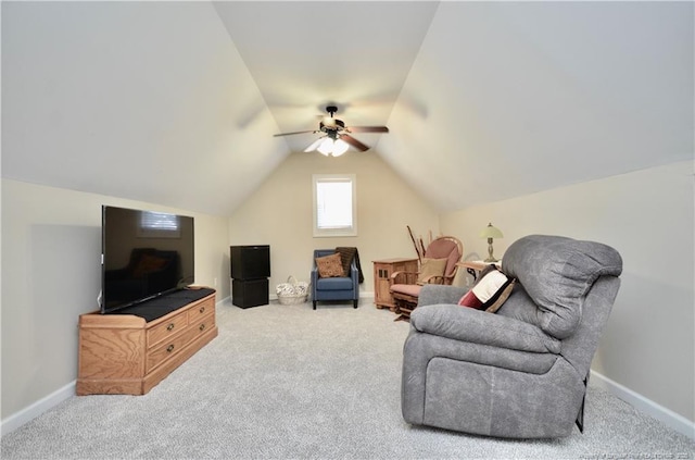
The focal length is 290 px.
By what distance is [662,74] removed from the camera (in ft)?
4.55

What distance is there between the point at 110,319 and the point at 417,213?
14.8 ft

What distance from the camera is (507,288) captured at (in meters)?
1.80

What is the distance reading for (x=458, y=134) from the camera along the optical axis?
9.53 ft

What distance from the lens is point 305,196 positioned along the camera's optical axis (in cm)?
530

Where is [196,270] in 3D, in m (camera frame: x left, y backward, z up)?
(2.08, -3.99, -0.55)

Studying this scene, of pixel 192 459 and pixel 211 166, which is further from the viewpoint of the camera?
pixel 211 166

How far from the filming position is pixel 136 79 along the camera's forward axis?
1.88 meters

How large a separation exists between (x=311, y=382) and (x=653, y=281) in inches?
91.3

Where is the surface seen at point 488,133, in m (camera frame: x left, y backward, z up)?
(-1.25, -2.58, 0.86)

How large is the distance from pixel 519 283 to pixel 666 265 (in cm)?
75

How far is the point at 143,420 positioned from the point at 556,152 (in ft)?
10.9

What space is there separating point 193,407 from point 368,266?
3.70 meters

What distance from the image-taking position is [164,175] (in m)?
2.88

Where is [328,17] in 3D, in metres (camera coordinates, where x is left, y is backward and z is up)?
(0.13, -2.00, 1.45)

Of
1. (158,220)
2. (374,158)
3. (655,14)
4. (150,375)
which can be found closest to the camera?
(655,14)

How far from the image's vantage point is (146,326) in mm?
2121

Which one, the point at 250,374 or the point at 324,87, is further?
the point at 324,87

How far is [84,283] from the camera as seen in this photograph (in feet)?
7.23

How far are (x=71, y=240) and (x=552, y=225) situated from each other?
3828 mm

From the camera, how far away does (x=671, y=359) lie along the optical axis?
5.35 feet

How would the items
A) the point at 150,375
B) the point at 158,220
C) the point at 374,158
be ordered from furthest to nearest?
the point at 374,158
the point at 158,220
the point at 150,375

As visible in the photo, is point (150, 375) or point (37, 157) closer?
point (37, 157)
